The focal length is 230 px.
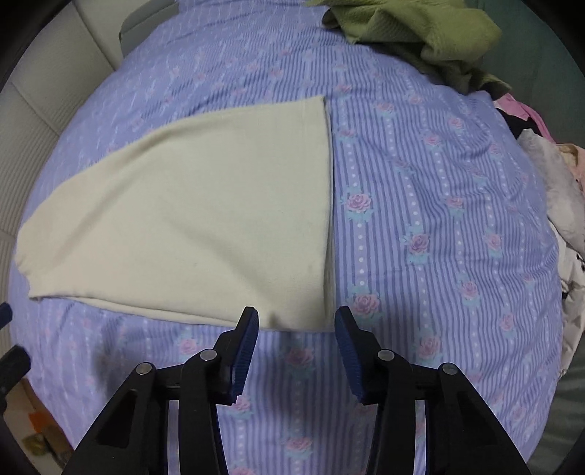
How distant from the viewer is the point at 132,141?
0.27 metres

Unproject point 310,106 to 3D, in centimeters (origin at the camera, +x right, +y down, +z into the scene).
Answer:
(1.6, -16.5, 21.7)

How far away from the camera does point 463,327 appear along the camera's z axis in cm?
14.5

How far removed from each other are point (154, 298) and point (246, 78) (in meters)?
0.34

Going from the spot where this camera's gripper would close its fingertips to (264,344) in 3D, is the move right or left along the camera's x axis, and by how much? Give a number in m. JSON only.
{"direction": "left", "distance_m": 0.026}

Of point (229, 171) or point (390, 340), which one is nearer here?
point (390, 340)

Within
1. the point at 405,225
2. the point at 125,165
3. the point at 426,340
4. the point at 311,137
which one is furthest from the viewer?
the point at 125,165

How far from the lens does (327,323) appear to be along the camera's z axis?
0.531 ft

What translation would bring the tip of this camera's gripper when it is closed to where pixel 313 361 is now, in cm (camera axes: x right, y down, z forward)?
(1.2, 4.7, 2.8)

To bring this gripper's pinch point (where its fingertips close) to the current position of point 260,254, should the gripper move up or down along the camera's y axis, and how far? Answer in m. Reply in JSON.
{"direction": "up", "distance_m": 0.034}

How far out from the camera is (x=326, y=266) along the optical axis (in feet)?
0.57

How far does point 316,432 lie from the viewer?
13.8 cm

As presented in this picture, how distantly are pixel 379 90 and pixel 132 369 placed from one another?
1.492 ft

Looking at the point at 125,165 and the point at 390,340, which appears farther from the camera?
the point at 125,165

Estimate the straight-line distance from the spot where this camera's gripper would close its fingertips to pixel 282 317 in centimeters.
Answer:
4.2

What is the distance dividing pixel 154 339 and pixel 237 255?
0.12m

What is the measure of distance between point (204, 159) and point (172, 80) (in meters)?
0.32

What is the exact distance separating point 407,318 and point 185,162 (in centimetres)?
27.8

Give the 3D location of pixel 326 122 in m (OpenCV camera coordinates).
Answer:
(0.032, -0.139, 0.212)

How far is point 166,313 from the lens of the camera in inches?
7.15

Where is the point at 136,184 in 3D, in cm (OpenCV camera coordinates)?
(-21.1, -8.9, 23.2)

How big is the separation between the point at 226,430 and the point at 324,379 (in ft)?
0.34

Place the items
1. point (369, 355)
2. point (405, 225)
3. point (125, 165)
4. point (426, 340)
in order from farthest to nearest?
point (125, 165) > point (405, 225) > point (426, 340) > point (369, 355)

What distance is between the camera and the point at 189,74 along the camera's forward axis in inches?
12.44

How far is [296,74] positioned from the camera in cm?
26.2

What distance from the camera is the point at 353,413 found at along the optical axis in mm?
140

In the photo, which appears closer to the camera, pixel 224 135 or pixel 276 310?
pixel 276 310
